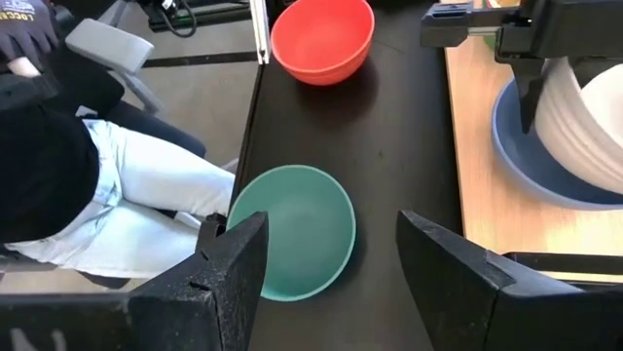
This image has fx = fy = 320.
Query: At what distance from the camera does the point at x=167, y=135 appear, in centimeters?
Result: ~95.7 centimetres
Query: What depth does the camera see the shelf near x=467, y=117 at, in centimeters?
Result: ~36.9 centimetres
Query: From the camera's point of view, which is nearer: the seated person near x=88, y=166 or the teal bowl near x=292, y=229?
Result: the teal bowl
Query: what depth is the point at x=88, y=25 at
Report lengths in centimeters.
Result: ~80.8 centimetres
Query: Which is nearer in depth, the point at x=282, y=126 or the point at x=206, y=280?
Result: the point at x=206, y=280
Query: Can you see whether the point at x=459, y=117 or the point at x=103, y=226 is farther from the camera?
Result: the point at x=103, y=226
Query: Quick one: depth of the point at x=396, y=316, in centimeters?
Result: ~34.7 centimetres
